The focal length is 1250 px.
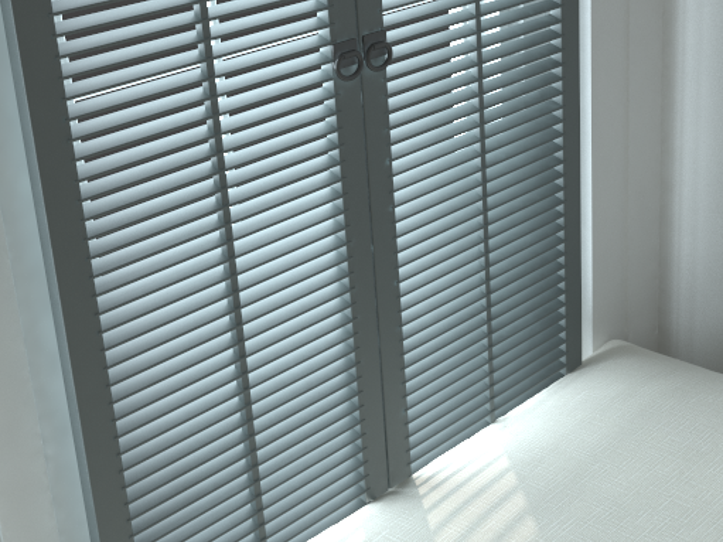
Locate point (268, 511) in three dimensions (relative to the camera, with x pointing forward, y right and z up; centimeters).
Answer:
(150, -11, -29)

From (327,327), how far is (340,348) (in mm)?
44

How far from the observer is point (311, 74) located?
1.40m

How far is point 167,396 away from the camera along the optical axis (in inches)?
53.4

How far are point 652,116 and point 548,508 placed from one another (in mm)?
709

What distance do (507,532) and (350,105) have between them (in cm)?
53

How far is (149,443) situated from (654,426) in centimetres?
69

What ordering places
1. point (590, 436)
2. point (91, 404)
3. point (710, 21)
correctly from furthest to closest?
point (710, 21), point (590, 436), point (91, 404)

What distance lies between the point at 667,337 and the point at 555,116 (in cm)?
53

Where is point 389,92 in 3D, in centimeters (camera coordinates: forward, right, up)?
(148, 3, 21)

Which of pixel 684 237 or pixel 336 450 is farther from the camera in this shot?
pixel 684 237

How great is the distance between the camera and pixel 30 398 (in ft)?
4.18

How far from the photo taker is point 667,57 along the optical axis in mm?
1921

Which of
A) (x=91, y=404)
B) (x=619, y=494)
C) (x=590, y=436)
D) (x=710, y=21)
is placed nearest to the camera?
(x=91, y=404)

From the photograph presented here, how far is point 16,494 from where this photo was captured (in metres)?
1.29

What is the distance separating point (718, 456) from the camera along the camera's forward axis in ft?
5.25

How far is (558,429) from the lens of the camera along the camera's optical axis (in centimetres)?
170

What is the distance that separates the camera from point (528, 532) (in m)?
1.49

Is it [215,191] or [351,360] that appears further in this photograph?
[351,360]

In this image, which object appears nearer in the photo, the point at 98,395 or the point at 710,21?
the point at 98,395

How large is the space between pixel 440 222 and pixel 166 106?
487mm

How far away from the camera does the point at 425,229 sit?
160cm

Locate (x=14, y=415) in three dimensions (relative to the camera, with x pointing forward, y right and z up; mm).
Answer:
(1265, -351, -146)
